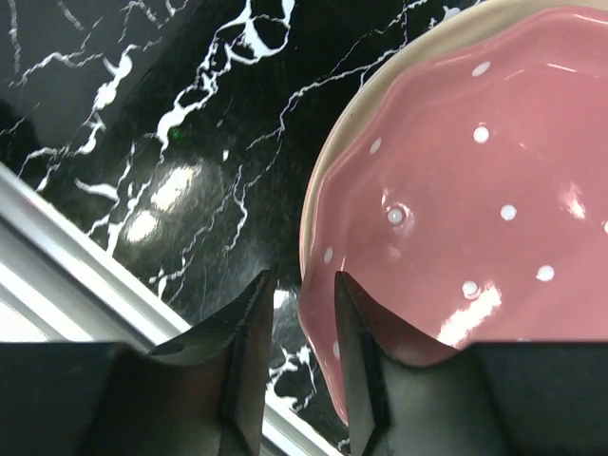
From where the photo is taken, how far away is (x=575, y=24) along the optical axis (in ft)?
0.408

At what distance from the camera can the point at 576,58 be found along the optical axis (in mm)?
133

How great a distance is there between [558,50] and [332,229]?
10.4 centimetres

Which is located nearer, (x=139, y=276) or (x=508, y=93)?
(x=508, y=93)

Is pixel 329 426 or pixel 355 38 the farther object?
pixel 329 426

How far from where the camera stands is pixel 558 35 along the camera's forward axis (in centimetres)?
12.8

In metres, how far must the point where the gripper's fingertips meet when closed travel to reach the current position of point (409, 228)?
0.050

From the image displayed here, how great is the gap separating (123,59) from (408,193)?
0.147m

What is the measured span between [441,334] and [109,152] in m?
0.179

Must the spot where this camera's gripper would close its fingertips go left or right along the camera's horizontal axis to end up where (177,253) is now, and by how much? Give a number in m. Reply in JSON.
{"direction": "left", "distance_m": 0.065}

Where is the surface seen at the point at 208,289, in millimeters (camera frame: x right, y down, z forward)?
(-52, 30, 193)

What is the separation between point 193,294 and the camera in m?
0.194

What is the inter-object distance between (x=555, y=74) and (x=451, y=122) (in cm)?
4.0

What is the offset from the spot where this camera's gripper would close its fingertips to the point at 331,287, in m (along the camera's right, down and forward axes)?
(0.011, 0.003, 0.003)

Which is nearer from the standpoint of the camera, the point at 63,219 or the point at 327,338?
the point at 327,338

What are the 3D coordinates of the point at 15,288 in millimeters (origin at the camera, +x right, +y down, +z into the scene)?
(-159, 31, 200)

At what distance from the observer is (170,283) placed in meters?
0.194

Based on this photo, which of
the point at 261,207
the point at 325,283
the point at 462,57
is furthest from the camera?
the point at 261,207

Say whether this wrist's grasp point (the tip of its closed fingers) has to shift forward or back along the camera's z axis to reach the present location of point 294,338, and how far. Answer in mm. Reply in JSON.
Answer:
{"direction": "forward", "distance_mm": 46}

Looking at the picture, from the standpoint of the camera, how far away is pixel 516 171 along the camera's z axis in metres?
0.148

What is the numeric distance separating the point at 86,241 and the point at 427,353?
186mm

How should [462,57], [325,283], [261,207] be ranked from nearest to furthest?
[462,57] < [325,283] < [261,207]

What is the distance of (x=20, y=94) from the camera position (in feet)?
0.592

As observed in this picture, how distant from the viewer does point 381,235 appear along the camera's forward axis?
0.517 ft

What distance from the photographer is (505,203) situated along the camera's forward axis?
15.1 cm

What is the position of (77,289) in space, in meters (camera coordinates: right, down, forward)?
(-0.130, 0.032, 0.208)

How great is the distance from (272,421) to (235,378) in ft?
0.573
